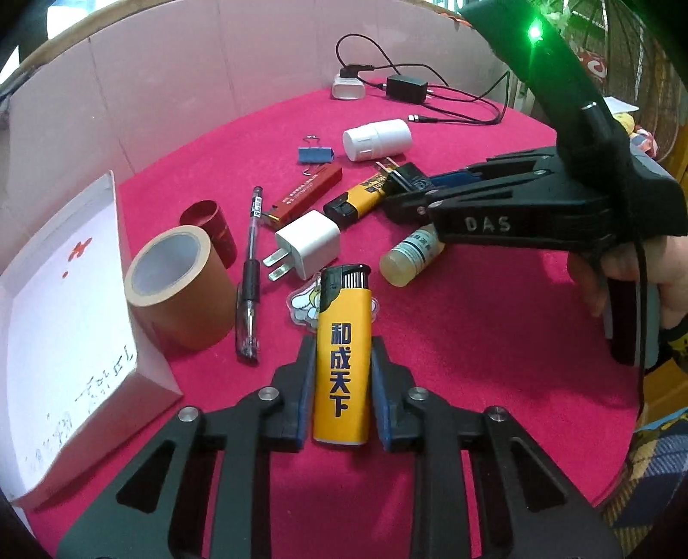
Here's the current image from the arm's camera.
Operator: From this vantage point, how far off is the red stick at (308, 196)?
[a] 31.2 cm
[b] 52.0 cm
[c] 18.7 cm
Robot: c
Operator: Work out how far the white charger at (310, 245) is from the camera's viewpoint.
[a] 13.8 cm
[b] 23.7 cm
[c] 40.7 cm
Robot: a
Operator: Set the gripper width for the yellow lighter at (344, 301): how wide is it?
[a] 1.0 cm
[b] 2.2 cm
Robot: b
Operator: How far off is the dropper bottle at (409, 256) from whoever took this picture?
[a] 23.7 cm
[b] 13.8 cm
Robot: b
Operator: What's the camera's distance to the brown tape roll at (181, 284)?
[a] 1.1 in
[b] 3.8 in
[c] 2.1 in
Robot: b
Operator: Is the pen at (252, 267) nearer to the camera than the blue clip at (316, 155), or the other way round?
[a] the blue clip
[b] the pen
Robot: b
